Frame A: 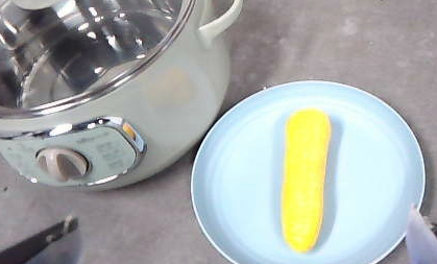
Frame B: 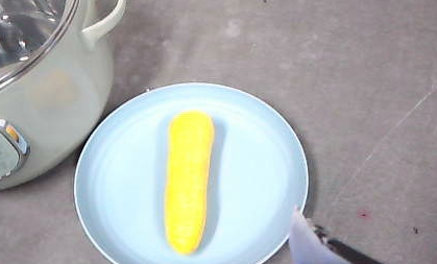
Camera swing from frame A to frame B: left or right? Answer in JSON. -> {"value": "right"}
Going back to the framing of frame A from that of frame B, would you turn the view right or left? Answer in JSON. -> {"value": "left"}
